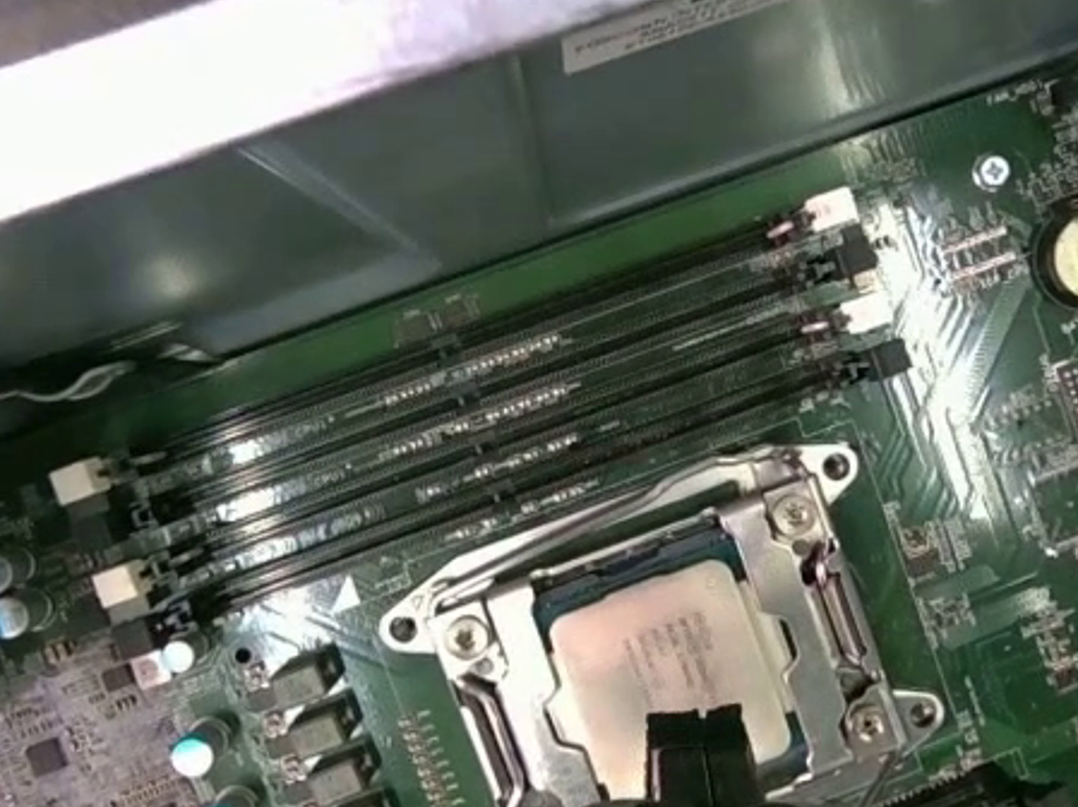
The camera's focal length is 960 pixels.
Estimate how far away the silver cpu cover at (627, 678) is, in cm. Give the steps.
Physical size ≈ 8.2 cm
Opposite edges: (470, 732), (857, 600)
Apparent size = sqrt((857 - 470)^2 + (732 - 600)^2) = 409 px
Distance from the camera = focal length * physical size / apparent size = 960 * 8.2 / 409 = 19.2 cm
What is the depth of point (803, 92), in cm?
14.2
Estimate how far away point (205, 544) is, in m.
0.185
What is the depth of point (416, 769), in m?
0.193
